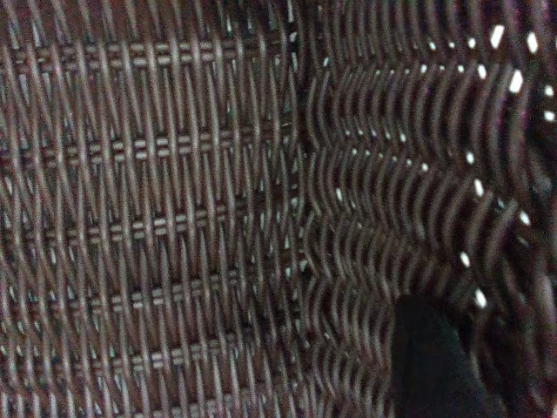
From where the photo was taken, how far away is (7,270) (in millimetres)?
176

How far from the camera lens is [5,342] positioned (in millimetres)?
181

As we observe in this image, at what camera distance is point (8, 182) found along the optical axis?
0.558ft

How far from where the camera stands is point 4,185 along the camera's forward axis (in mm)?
170
